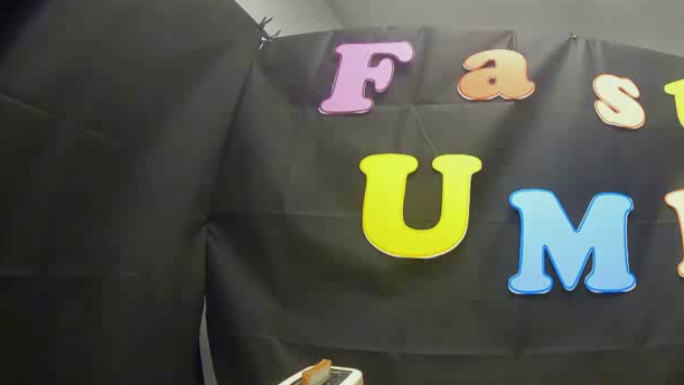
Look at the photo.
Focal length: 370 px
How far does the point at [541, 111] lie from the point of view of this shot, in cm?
Somewhere near 90.6 cm.
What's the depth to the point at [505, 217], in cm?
Maybe 83.1 cm.
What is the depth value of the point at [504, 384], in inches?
That's 26.8 in.
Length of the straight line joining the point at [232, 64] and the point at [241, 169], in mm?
Roughly 447 mm.
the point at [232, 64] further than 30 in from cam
Yes
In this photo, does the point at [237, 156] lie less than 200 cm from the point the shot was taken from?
Yes
